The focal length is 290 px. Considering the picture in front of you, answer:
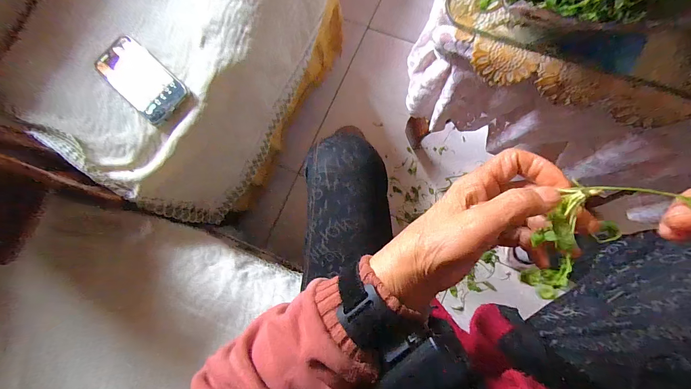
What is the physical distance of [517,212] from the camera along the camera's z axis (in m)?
0.180

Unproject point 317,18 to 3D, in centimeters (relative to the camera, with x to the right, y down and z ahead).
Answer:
(-5.5, -34.4, 57.7)

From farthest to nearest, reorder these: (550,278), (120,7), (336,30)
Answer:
(336,30), (120,7), (550,278)

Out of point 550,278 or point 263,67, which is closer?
point 550,278

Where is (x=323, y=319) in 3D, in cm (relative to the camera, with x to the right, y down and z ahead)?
(-1.6, 9.0, 21.3)

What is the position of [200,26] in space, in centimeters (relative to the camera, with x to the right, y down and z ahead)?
(-24.1, -27.9, 49.0)

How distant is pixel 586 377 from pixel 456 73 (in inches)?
15.84

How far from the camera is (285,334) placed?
219mm

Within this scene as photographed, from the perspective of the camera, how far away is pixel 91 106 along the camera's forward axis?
0.485m

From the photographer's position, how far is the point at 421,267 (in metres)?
0.198

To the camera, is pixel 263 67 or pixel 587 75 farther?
pixel 263 67

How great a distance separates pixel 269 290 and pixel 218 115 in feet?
1.018

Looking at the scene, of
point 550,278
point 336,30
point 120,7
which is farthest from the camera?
point 336,30

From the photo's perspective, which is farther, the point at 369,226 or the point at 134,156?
the point at 134,156

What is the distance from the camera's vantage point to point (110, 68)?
487mm

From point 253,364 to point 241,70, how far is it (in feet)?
1.495

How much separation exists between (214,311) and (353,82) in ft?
2.553

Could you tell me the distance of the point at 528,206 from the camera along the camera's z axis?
0.180 metres

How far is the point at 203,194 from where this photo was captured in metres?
0.560

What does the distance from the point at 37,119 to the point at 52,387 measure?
1.526 ft

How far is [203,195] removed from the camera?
1.848 feet

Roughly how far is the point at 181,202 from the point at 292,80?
0.321m

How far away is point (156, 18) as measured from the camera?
0.505 meters
